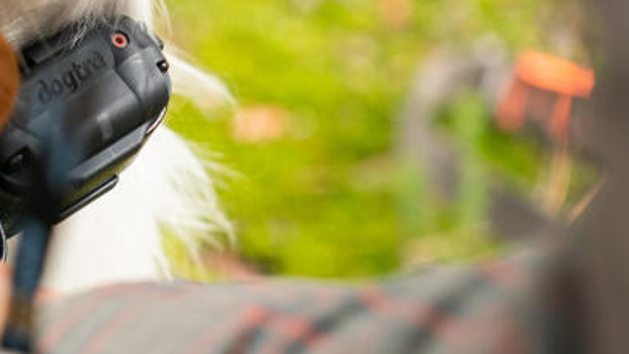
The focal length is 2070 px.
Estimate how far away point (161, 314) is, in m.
0.453
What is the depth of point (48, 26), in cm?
59.4
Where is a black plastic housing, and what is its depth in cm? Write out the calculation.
Pixel: (82, 107)
Opposite edges: (5, 192), (152, 34)
Apparent size = √((152 - 5)² + (192 - 34)²) = 216 px
Real size ≈ 6.0 cm
Depth = focal length · real size / apparent size = 2070 · 6.0 / 216 = 57.5 cm
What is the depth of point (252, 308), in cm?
44.7
